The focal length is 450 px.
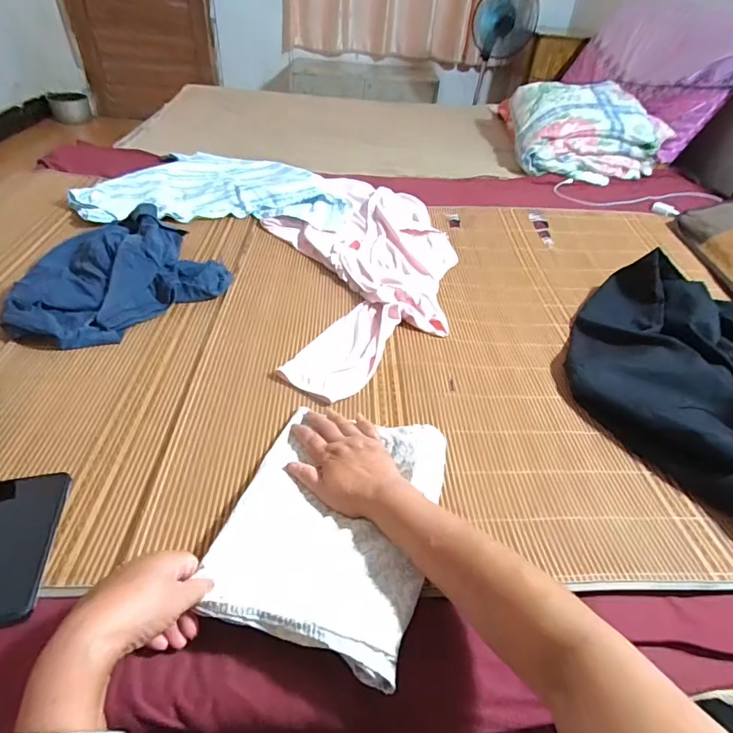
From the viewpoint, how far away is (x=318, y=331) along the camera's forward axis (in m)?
0.781

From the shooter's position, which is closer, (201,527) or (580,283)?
(201,527)

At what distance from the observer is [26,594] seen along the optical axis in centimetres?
41.6

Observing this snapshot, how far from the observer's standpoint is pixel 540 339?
0.838 m

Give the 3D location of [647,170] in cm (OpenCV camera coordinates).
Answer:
(90.6, -63.2, 146.4)

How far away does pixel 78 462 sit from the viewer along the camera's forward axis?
532 millimetres

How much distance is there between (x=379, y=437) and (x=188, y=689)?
1.045ft

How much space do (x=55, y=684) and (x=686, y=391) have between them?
0.795 meters

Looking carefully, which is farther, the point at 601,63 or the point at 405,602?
the point at 601,63

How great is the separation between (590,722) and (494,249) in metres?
0.954

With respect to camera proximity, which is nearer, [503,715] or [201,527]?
[503,715]

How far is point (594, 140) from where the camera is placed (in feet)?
4.530

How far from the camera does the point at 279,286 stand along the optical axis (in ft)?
2.849

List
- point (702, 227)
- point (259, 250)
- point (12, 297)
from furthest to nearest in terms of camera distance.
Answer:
point (702, 227) > point (259, 250) > point (12, 297)

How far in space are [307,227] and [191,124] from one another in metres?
0.868

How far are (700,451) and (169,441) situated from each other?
2.213ft

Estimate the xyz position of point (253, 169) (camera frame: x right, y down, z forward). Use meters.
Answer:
(-0.284, -0.495, 1.138)

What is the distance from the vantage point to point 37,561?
0.440 m

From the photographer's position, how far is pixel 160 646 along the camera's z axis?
1.305 feet

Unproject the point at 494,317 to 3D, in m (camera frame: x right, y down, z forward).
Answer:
(0.250, -0.095, 0.882)

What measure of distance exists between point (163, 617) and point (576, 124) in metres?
1.561

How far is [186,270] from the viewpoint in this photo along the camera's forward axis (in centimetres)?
81.8

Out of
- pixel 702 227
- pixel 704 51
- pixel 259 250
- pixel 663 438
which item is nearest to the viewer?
pixel 663 438
